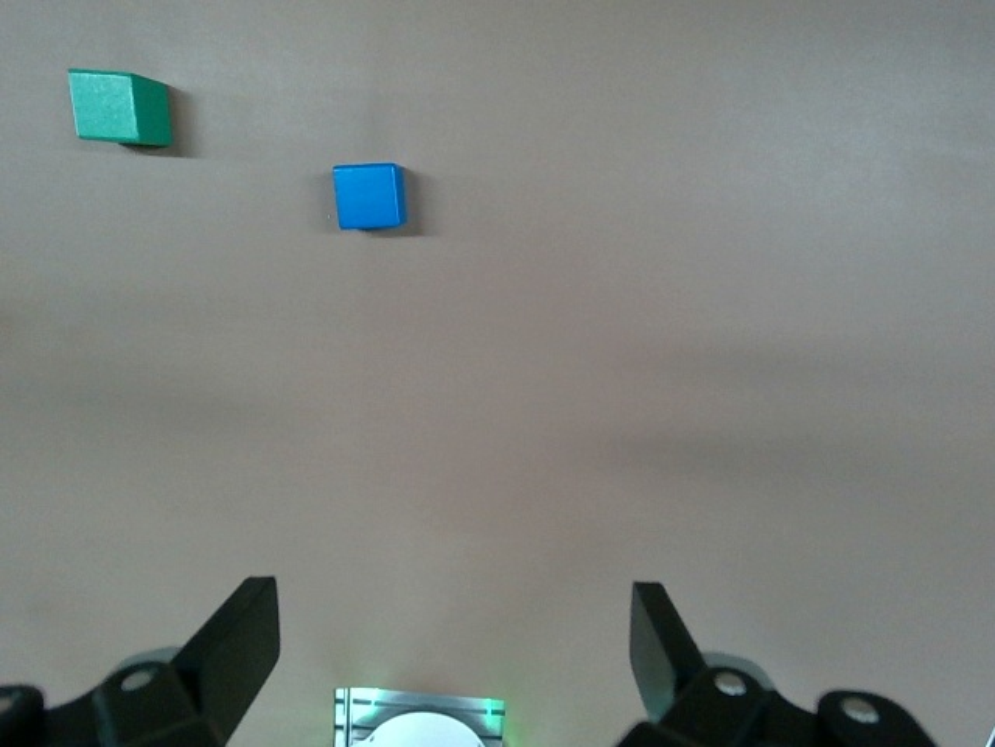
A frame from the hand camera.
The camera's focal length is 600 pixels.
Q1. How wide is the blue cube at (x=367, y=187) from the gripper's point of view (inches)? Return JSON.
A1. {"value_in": 2.1}

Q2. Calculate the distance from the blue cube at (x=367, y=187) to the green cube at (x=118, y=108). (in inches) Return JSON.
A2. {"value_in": 7.8}

